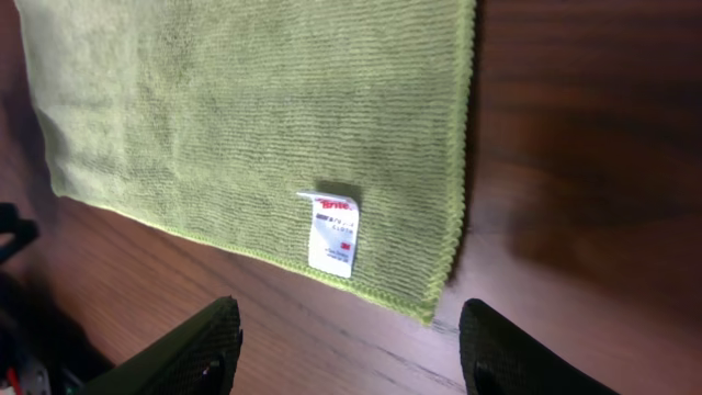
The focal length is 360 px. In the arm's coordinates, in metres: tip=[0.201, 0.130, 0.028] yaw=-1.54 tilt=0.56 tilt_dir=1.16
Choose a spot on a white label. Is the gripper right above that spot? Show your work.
White label: pixel (335, 209)
Where the gripper would land: (398, 277)
Gap right in the image: about -0.028 m
Gap up in the image: about 0.021 m
Image right, in the arm's axes = (cos(yaw), sin(yaw)) = (cos(-1.54), sin(-1.54)) = (0.031, -1.000)
Image up, in the arm's axes = (-sin(yaw), cos(yaw)) = (1.000, 0.031)
Move = gap right * image right + gap up * image up = -0.028 * (0.031, -1.000) + 0.021 * (1.000, 0.031) = (0.020, 0.029) m
Target = tip + move = (0.201, 0.130) + (0.020, 0.029) = (0.221, 0.159) m
Distance to move = sqrt(0.020^2 + 0.029^2) = 0.035 m
Lined up (within 0.02 m)? 0.035 >= 0.02, so no
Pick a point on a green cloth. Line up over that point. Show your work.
Green cloth: pixel (221, 104)
Where the gripper would land: (398, 277)
Gap right in the image: about -0.088 m
Gap up in the image: about 0.062 m
Image right, in the arm's axes = (cos(yaw), sin(yaw)) = (cos(-1.54), sin(-1.54)) = (0.031, -1.000)
Image up, in the arm's axes = (-sin(yaw), cos(yaw)) = (1.000, 0.031)
Move = gap right * image right + gap up * image up = -0.088 * (0.031, -1.000) + 0.062 * (1.000, 0.031) = (0.059, 0.090) m
Target = tip + move = (0.201, 0.130) + (0.059, 0.090) = (0.260, 0.220) m
Distance to move = sqrt(0.059^2 + 0.090^2) = 0.108 m
Lined up already (within 0.02 m)? 0.108 >= 0.02, so no
